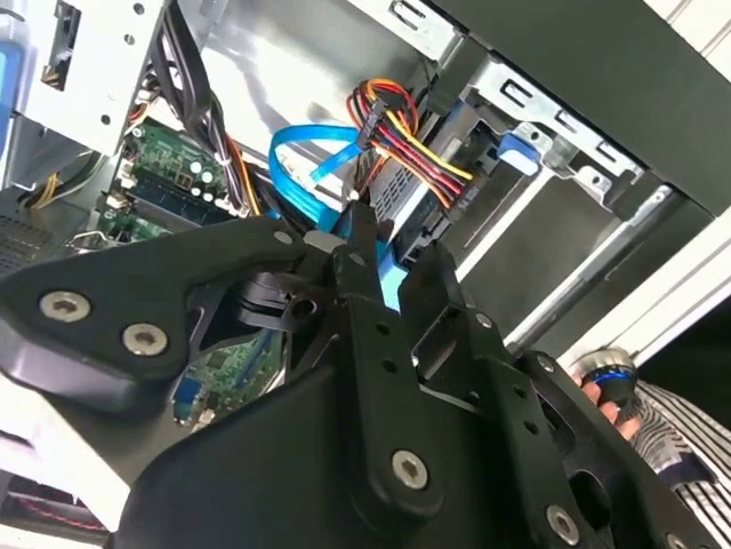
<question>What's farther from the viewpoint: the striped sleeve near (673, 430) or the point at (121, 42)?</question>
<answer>the striped sleeve near (673, 430)</answer>
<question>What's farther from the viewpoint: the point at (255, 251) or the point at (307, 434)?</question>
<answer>the point at (255, 251)</answer>
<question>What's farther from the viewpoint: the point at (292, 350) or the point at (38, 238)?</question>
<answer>the point at (38, 238)</answer>
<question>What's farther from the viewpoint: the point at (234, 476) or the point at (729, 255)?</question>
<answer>the point at (729, 255)</answer>
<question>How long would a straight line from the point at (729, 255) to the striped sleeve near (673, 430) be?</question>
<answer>approximately 18.5 cm</answer>
